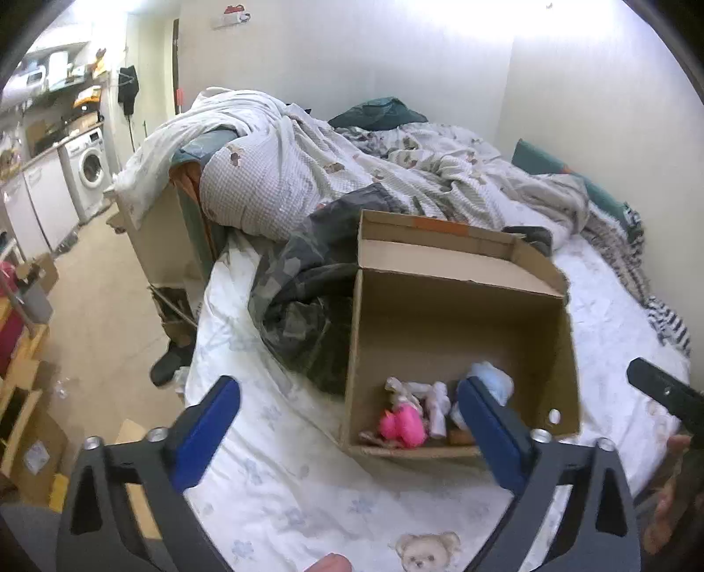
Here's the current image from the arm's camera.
Could you work out the distance between pixel (301, 236) and pixel (411, 499) (centimeters)? Roughly is fine. Say it as you would aloud.
Thirty-eight centimetres

Could you work out the distance between pixel (150, 193) and pixel (502, 457) (centimeters)? Roughly is fine. Say it as you would aloud.
Eighty-one centimetres

Could you work out the distance between pixel (449, 291) and pixel (368, 518) (centimeters)? Roughly is fine. Say it as you would aloud.
Twenty-seven centimetres

Check the photo: how much farther is pixel (368, 518) than pixel (502, 457) (centimeters)? Roughly is fine. Say it as you would aloud.
Fifteen centimetres

